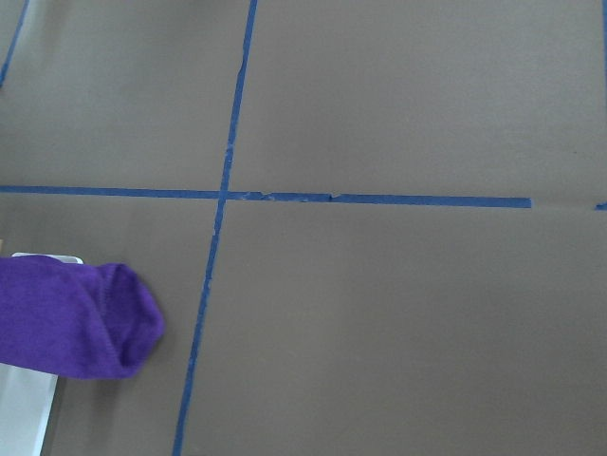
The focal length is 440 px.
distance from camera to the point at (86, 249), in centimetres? Approximately 54.1 centimetres.
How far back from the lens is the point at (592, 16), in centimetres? Looks like 45.2 centimetres.
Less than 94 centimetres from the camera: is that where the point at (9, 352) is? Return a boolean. True
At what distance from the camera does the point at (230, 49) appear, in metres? 0.564 metres from the camera.
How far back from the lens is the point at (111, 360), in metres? It's about 0.461 metres away.
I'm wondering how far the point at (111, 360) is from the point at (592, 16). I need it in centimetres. Estimated: 61.7 centimetres.
